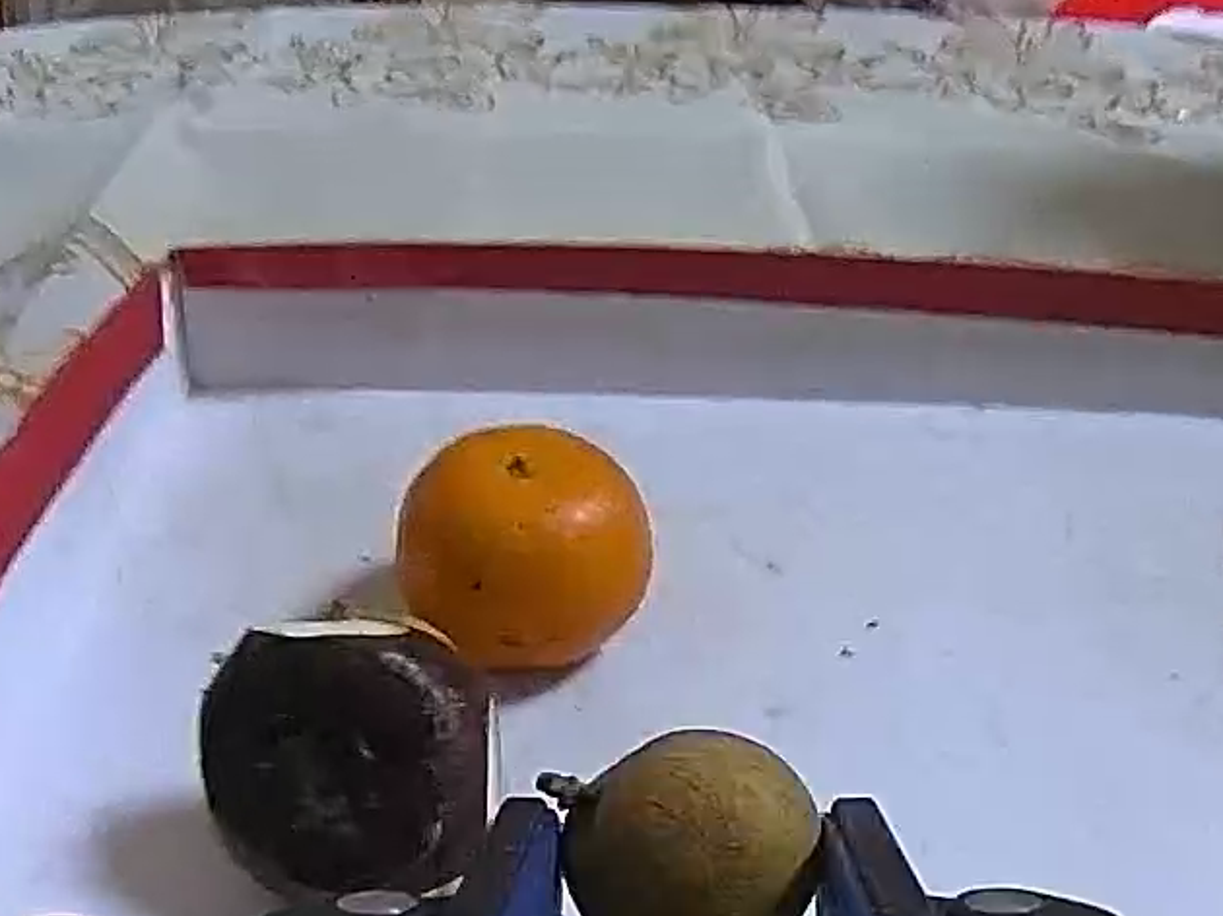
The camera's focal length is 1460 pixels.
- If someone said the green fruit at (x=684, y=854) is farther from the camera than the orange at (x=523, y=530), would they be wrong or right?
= wrong
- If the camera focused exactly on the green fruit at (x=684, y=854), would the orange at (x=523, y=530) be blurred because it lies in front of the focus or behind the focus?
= behind the focus
